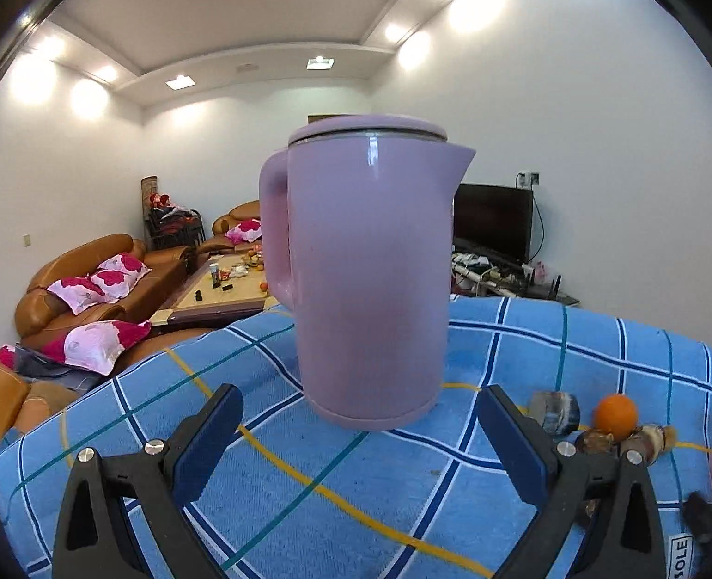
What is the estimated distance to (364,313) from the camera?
18.3cm

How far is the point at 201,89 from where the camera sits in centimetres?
305.7

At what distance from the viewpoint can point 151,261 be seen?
8.786 ft

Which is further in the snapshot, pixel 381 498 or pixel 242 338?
pixel 242 338

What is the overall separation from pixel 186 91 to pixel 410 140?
486.7cm

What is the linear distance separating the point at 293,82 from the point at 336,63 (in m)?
0.767

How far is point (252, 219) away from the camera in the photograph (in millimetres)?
3412

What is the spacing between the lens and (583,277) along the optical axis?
3.804 ft

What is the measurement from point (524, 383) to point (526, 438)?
0.201 meters

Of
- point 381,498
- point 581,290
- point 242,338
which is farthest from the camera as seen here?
point 581,290

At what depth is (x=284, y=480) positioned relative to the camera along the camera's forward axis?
16.1 cm

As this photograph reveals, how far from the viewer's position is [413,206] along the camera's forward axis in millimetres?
163

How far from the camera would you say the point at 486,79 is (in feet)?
4.985

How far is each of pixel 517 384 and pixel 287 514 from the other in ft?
0.746

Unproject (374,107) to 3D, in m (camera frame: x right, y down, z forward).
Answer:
(0.271, -2.825, 3.766)

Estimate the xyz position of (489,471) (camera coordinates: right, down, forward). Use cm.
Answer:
(9.5, 12.7, 15.4)

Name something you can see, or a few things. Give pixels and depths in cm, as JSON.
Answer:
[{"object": "pink kettle", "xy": [365, 282], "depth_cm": 17.6}, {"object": "TV", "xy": [495, 219], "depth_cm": 165.9}]

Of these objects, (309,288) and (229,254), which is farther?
(229,254)
